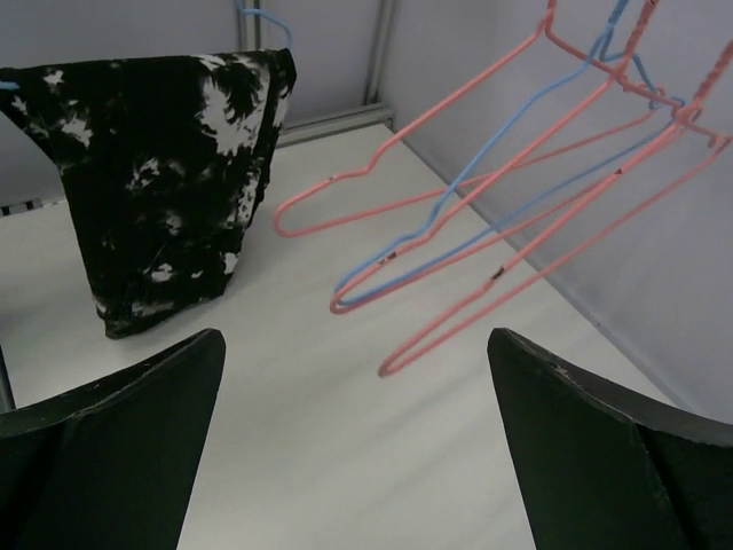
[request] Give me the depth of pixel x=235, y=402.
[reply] Roughly 20.2 in.
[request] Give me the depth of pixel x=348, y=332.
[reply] Roughly 23.6 in.
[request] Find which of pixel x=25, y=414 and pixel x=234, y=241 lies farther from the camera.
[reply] Pixel x=234, y=241.
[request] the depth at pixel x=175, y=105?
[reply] Roughly 15.2 in.
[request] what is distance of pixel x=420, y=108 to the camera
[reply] Roughly 34.2 in.
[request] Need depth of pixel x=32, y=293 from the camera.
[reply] Roughly 21.8 in.
